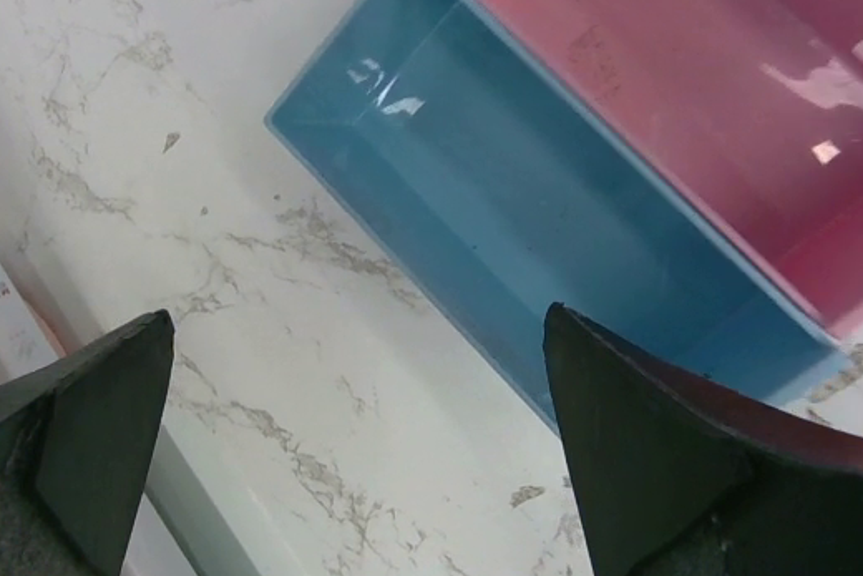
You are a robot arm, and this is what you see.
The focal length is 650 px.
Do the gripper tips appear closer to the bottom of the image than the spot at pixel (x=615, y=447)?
no
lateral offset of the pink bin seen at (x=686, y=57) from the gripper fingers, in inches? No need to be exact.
right 5 inches
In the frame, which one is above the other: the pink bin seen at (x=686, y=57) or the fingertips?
the pink bin seen at (x=686, y=57)
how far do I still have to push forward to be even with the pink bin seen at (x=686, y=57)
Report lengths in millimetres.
120 millimetres
